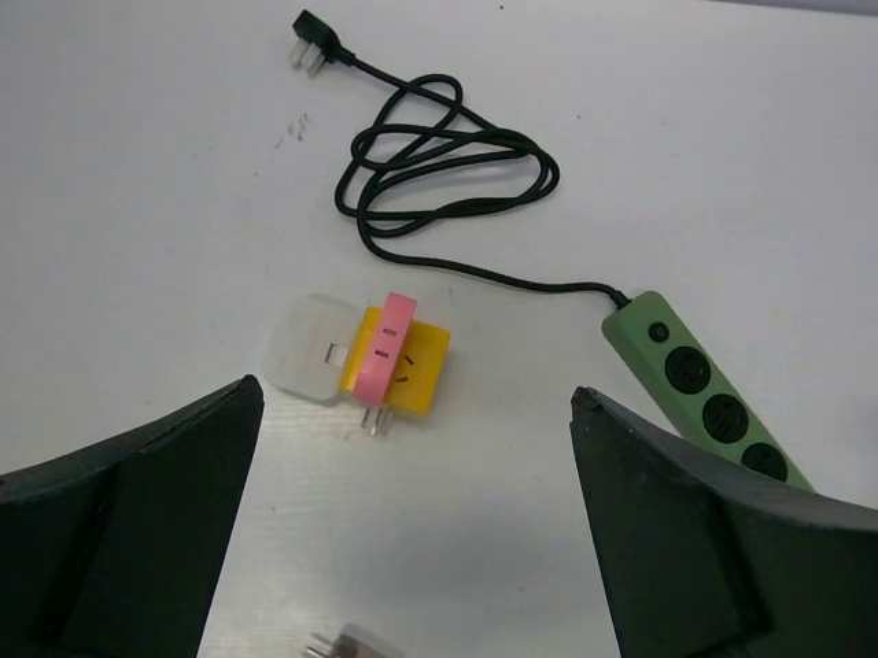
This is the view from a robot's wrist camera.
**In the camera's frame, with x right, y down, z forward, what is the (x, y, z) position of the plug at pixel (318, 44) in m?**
(-0.095, -0.233, 0.431)

